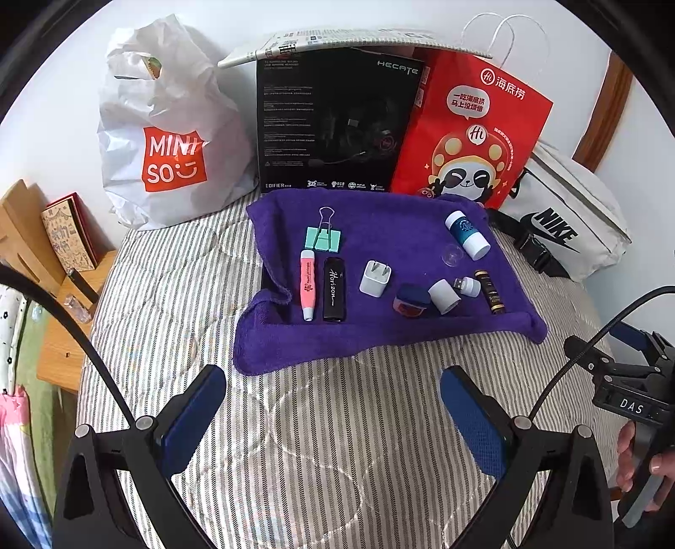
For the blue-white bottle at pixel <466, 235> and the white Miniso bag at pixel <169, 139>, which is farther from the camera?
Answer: the blue-white bottle
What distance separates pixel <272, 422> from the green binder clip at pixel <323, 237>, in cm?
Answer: 21.5 centimetres
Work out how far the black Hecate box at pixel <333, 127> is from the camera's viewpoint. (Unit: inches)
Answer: 11.8 inches
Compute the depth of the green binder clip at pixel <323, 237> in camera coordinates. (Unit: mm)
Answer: 313 millimetres
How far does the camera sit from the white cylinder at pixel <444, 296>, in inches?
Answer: 10.7 inches
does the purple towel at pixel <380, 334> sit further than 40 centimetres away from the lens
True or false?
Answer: false
